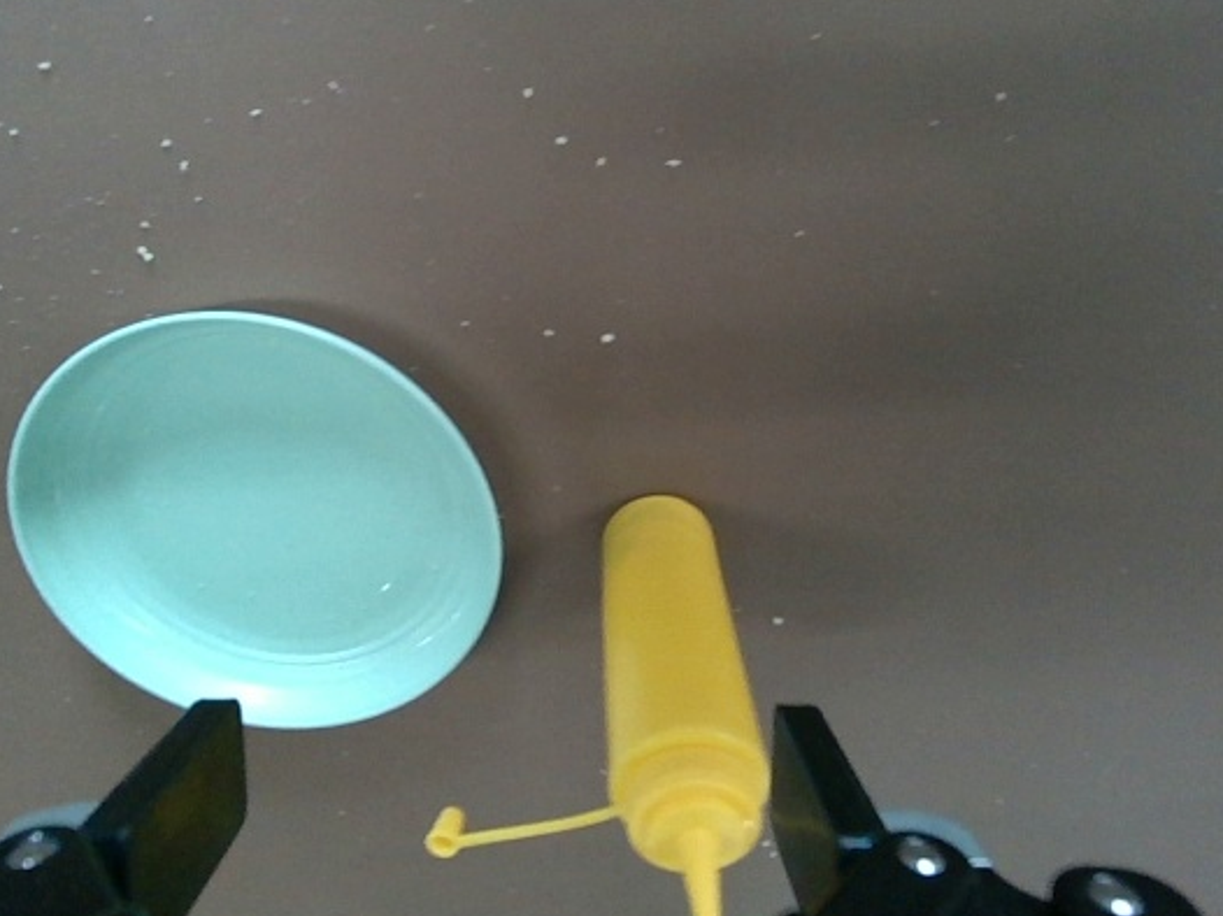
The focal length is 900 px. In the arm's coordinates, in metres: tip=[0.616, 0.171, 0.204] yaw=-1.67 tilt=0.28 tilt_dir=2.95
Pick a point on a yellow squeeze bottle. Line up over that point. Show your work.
Yellow squeeze bottle: pixel (689, 763)
Where the gripper would land: (557, 345)
Gap right in the image: about 0.039 m
Gap up in the image: about -0.060 m
Image right, in the arm's axes = (cos(yaw), sin(yaw)) = (cos(-1.67), sin(-1.67)) = (-0.099, -0.995)
Image up, in the arm's axes = (-sin(yaw), cos(yaw)) = (0.995, -0.099)
Move = gap right * image right + gap up * image up = 0.039 * (-0.099, -0.995) + (-0.060) * (0.995, -0.099) = (-0.064, -0.033) m
New position = tip + move = (0.616, 0.171) + (-0.064, -0.033) = (0.552, 0.138) m
Length of the move = sqrt((-0.064)^2 + (-0.033)^2) = 0.072 m
Lined up before the move (within 0.02 m)? 0.072 >= 0.02, so no
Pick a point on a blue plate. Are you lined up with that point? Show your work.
Blue plate: pixel (254, 519)
Where the gripper would land: (557, 345)
Gap right in the image: about -0.131 m
Gap up in the image: about -0.077 m
Image right, in the arm's axes = (cos(yaw), sin(yaw)) = (cos(-1.67), sin(-1.67)) = (-0.099, -0.995)
Image up, in the arm's axes = (-sin(yaw), cos(yaw)) = (0.995, -0.099)
Move = gap right * image right + gap up * image up = -0.131 * (-0.099, -0.995) + (-0.077) * (0.995, -0.099) = (-0.064, 0.138) m
New position = tip + move = (0.616, 0.171) + (-0.064, 0.138) = (0.552, 0.309) m
Length of the move = sqrt((-0.064)^2 + 0.138^2) = 0.152 m
Lined up (within 0.02 m)? 0.152 >= 0.02, so no
